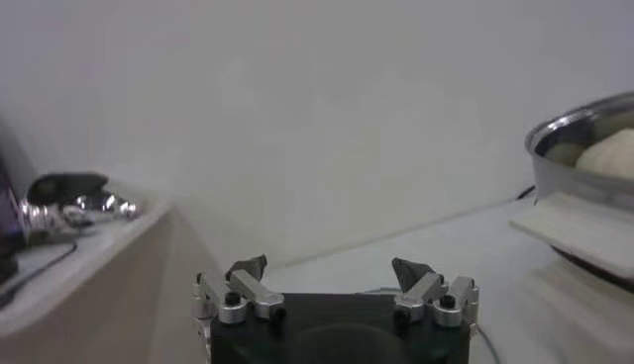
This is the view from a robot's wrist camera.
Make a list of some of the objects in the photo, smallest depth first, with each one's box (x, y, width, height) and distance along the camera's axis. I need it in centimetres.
silver metal pot: [525, 92, 109, 119], 32.0 cm
black and chrome object: [20, 173, 120, 63], 53.5 cm
black electronic device: [0, 162, 26, 125], 55.6 cm

